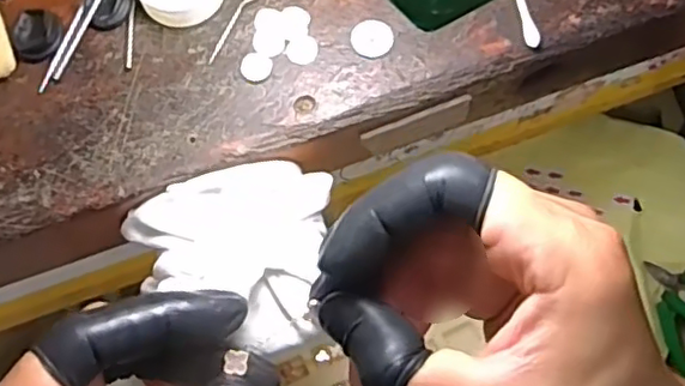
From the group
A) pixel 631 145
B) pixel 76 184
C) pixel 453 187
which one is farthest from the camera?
pixel 631 145

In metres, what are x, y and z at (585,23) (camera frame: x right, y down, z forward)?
(0.090, -0.063, 0.268)

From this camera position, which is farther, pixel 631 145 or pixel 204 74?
pixel 631 145

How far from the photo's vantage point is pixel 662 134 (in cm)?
46.3

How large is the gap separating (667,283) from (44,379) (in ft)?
1.243

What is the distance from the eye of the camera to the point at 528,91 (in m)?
0.293

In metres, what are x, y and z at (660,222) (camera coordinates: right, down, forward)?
(0.196, 0.018, 0.445)

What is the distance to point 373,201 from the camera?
21.1 cm

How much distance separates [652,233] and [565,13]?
0.225 meters

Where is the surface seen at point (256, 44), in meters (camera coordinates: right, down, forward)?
(-0.031, -0.054, 0.262)

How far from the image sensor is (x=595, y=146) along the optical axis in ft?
1.510

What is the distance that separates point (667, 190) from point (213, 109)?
317 millimetres

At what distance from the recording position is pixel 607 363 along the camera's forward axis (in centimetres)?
20.2

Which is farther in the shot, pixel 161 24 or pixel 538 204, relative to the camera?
pixel 161 24

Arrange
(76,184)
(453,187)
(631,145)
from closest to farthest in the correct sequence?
(453,187), (76,184), (631,145)

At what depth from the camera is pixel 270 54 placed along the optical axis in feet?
0.858

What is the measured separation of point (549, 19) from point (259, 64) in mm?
108

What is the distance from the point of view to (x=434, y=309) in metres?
0.255

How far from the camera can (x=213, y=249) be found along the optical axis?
0.806 feet

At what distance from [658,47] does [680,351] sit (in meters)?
0.233

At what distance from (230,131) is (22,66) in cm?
8.0

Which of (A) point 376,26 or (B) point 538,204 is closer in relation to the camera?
(B) point 538,204

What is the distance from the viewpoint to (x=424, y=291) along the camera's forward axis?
0.248m
